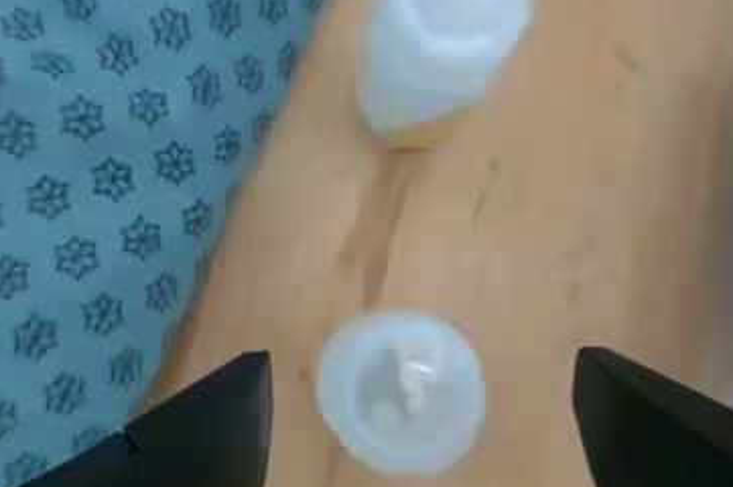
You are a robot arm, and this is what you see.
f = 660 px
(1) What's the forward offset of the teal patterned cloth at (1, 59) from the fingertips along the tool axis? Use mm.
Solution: 56 millimetres
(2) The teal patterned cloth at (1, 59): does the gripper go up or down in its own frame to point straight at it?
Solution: up
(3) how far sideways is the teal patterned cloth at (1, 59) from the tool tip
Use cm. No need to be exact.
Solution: 9 centimetres to the left
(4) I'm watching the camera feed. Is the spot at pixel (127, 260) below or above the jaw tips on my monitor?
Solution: above
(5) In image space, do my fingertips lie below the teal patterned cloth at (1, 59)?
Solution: yes
